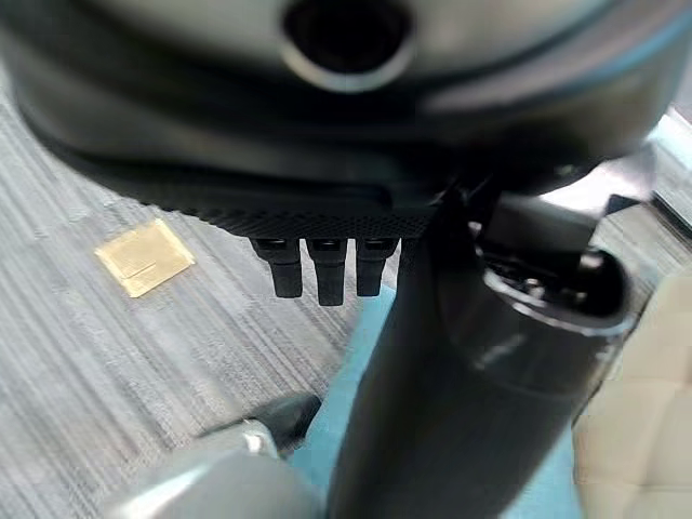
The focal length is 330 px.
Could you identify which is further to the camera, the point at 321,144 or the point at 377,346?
the point at 377,346

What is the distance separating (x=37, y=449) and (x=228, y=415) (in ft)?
0.96

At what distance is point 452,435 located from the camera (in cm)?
6.7

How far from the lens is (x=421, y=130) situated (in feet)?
0.18

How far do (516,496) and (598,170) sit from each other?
70mm

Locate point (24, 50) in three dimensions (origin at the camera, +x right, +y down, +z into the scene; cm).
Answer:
(-4.8, -3.2, 4.5)

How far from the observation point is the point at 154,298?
0.60 meters

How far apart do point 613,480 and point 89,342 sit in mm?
814

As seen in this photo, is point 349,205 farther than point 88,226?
No

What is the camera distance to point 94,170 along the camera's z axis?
0.06 metres

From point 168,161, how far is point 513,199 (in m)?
0.06

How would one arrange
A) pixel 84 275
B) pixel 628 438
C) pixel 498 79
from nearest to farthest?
pixel 498 79
pixel 628 438
pixel 84 275

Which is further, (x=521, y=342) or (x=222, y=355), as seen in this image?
(x=222, y=355)

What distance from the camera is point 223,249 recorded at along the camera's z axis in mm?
648

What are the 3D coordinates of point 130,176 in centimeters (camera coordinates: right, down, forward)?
(-4.3, -1.8, 6.1)

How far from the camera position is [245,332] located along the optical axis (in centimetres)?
60.1

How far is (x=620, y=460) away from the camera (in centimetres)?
42.3

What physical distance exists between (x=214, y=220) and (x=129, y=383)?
0.63 metres

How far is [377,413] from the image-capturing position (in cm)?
7.9

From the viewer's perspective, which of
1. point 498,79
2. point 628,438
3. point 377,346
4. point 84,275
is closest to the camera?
point 498,79

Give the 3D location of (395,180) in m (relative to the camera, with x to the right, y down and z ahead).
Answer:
(0.006, -0.018, 0.063)

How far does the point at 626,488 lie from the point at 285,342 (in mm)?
523

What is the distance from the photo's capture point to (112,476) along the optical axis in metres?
0.51
